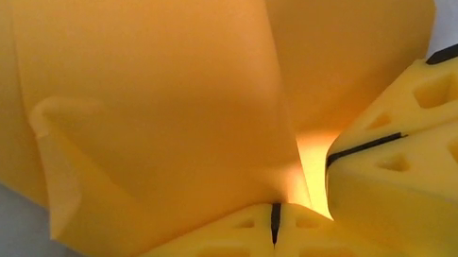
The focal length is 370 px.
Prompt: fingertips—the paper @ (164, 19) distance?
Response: approximately 5.8 cm

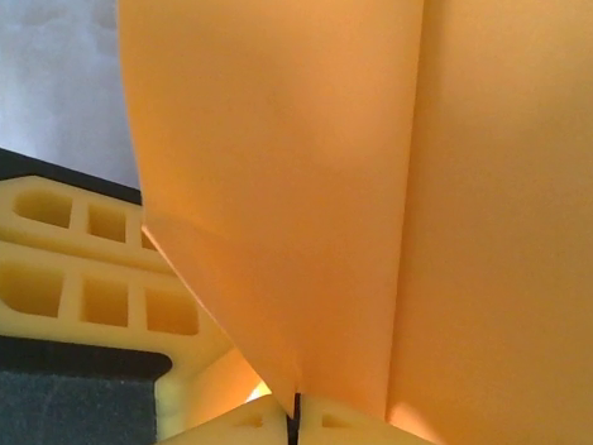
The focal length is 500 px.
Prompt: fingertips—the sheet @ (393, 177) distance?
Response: approximately 4.9 cm

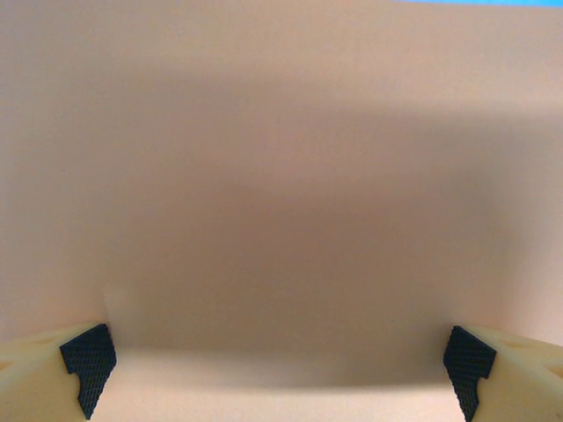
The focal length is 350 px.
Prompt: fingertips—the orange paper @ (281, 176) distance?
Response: approximately 4.5 cm

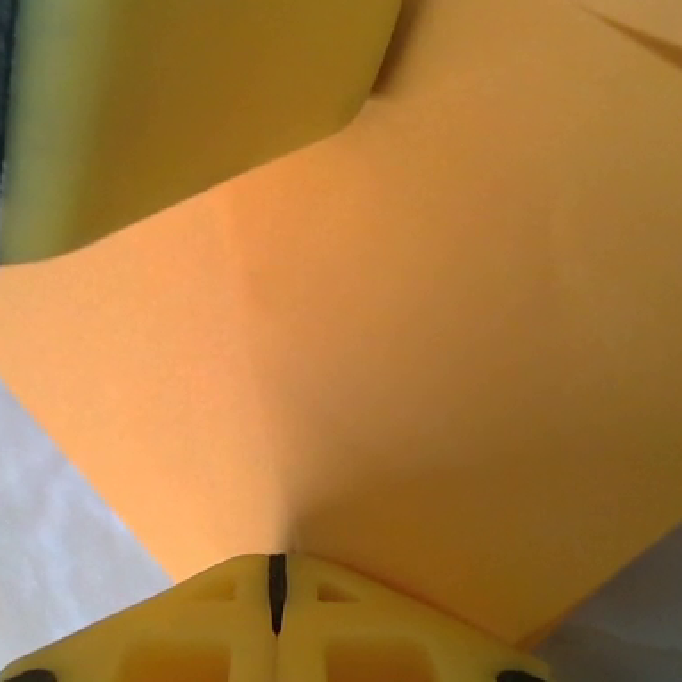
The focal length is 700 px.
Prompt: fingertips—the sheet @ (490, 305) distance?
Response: approximately 4.9 cm

